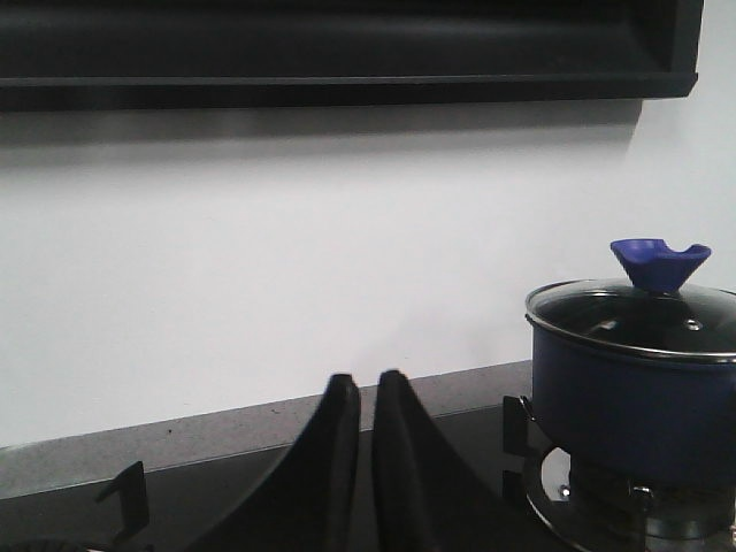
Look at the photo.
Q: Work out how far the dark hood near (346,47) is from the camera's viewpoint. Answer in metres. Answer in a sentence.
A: The dark hood near (346,47) is at a depth of 0.507 m.
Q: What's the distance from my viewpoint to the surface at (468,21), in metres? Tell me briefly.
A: The depth at the surface at (468,21) is 0.548 m.
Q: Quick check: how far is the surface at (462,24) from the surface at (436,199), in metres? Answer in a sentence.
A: Going straight from the surface at (462,24) to the surface at (436,199) covers 0.173 m.
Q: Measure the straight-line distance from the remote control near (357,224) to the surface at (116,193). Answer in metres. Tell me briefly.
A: I can't spot any remote control.
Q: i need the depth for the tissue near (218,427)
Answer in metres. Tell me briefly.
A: No tissue in view, so I can't say.
